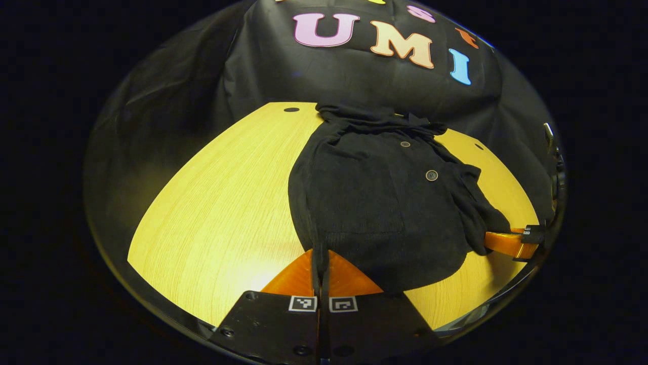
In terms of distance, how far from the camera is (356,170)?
23.2cm

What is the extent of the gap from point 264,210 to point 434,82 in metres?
0.972

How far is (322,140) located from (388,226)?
0.187 m

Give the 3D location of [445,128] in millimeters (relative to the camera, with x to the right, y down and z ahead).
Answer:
(332, -175, 321)

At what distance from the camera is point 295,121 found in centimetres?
37.0

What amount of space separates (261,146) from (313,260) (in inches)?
9.54

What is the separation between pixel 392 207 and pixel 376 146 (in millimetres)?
149

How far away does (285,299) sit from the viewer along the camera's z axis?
0.065m

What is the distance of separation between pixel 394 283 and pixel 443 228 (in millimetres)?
111

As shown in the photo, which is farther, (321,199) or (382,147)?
(382,147)

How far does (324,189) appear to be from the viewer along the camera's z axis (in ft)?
0.667

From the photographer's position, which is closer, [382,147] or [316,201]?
[316,201]

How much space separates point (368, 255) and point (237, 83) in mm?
888

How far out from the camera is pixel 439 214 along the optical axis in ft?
0.606

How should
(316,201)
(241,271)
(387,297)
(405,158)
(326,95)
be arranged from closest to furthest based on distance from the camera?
(387,297) < (241,271) < (316,201) < (405,158) < (326,95)

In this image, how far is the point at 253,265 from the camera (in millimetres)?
127

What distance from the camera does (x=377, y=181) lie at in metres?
0.220

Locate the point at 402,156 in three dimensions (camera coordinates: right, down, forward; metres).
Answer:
(0.144, -0.059, 0.267)

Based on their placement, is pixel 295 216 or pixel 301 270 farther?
pixel 295 216

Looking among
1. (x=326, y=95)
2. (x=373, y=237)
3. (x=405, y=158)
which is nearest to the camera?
(x=373, y=237)

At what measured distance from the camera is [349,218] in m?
0.178

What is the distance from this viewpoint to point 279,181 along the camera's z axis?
214 mm

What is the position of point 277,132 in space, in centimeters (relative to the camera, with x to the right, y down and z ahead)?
(-10.3, -13.0, 32.2)
